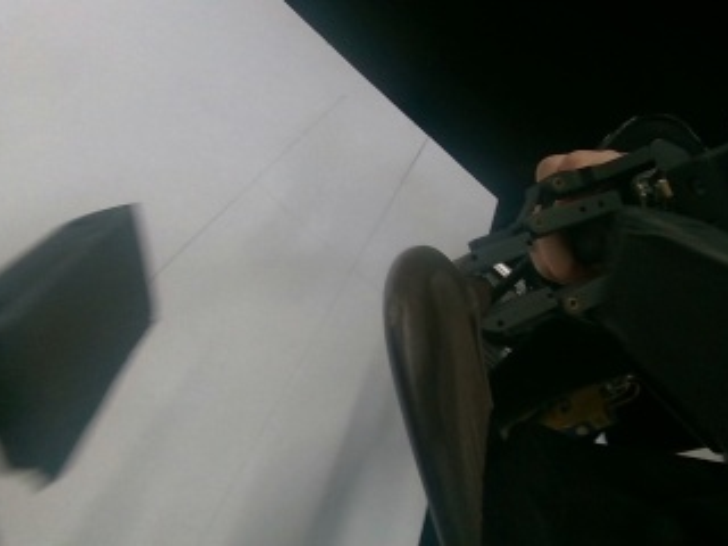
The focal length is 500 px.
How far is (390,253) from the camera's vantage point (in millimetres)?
392

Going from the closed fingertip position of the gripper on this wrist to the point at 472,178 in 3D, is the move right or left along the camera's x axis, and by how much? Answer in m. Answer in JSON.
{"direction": "right", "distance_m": 0.120}

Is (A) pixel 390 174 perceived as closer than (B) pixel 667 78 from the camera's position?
Yes

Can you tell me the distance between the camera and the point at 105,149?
0.275 metres

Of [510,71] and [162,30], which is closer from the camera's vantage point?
[162,30]

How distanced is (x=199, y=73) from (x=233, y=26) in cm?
8.9

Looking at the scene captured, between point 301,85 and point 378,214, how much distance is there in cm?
14.0

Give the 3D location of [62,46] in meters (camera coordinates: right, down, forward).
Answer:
(-0.184, -0.138, 0.293)

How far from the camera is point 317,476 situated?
25.5 cm

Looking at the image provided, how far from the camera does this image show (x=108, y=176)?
0.876ft

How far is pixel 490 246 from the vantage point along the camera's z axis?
215 mm

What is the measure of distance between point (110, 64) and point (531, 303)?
0.959ft

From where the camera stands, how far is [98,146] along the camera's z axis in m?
0.273

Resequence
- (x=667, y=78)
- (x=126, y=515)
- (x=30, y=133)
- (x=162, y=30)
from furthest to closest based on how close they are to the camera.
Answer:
1. (x=667, y=78)
2. (x=162, y=30)
3. (x=30, y=133)
4. (x=126, y=515)

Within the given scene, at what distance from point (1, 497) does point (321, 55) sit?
1.458 ft

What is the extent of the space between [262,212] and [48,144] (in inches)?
4.99

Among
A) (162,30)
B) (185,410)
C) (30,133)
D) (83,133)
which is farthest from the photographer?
(162,30)

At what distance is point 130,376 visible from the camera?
22.2cm

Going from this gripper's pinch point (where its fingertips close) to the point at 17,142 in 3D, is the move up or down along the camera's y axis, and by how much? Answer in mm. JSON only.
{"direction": "up", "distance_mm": 62}

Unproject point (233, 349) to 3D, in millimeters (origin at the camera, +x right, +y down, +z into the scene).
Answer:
(-70, 41, 262)

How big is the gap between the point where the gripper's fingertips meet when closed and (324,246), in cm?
24.3

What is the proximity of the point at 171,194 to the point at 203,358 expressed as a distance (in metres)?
0.104

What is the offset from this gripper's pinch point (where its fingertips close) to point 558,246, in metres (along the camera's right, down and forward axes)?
(0.093, -0.008, 0.135)

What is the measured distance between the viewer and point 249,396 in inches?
9.99

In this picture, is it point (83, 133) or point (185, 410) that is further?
point (83, 133)

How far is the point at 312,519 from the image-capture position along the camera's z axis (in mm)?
241

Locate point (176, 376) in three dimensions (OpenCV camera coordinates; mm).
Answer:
(-91, 50, 235)
